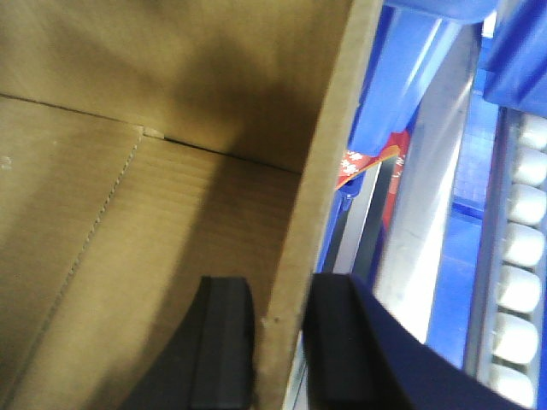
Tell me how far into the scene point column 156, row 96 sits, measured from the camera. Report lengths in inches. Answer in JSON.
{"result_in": 10.5}
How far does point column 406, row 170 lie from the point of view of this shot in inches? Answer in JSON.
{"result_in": 12.8}
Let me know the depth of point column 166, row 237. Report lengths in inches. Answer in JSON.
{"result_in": 10.9}
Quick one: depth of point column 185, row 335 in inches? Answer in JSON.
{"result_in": 3.4}
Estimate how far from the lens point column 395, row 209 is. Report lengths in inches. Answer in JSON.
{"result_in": 12.1}
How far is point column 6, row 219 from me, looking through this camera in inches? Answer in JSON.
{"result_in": 11.3}
